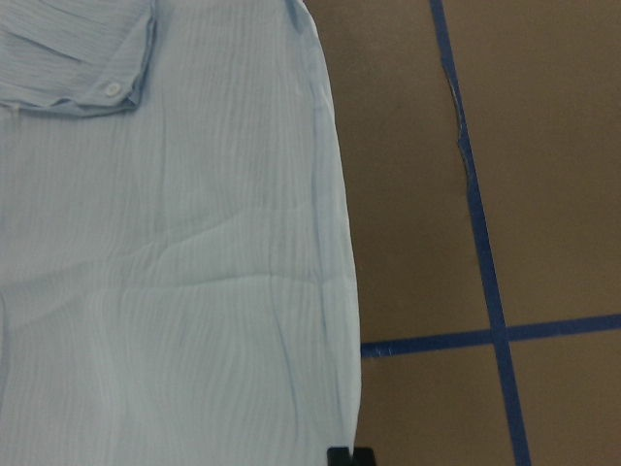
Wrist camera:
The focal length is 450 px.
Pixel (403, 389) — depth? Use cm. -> 30.1
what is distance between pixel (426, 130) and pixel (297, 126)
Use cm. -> 9.8
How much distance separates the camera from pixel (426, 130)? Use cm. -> 33.9
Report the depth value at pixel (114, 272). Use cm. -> 32.3
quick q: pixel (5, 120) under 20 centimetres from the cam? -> no
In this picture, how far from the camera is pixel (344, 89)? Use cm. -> 34.8
